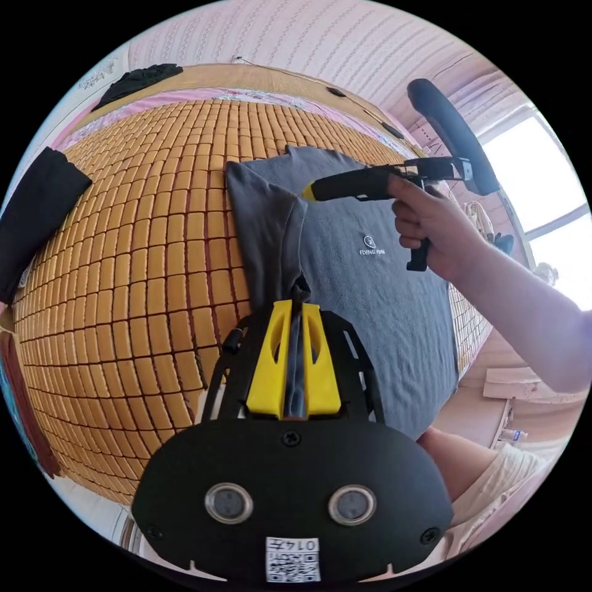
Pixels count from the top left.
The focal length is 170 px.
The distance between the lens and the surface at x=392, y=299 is 0.28 metres.
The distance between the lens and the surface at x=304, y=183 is 0.26 metres.
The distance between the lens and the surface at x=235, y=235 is 0.21 metres.
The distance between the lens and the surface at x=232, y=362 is 0.08 metres.
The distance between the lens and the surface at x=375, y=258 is 0.29 metres.
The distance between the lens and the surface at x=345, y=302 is 0.24 metres.
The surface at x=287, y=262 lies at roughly 0.21 metres from the camera.
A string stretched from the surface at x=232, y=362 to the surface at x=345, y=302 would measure 0.20 metres.
